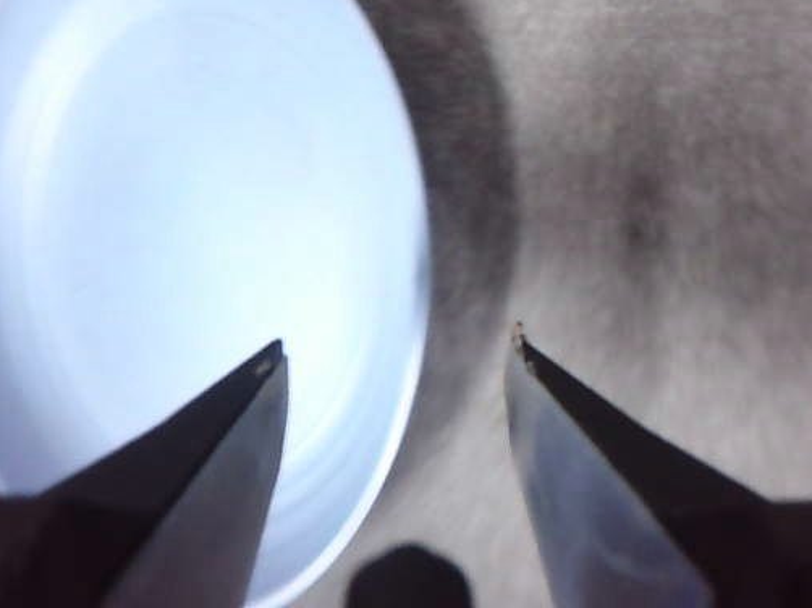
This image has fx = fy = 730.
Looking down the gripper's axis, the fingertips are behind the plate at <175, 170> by 108 mm.
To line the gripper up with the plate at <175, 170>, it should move 68 mm left and 5 mm up.
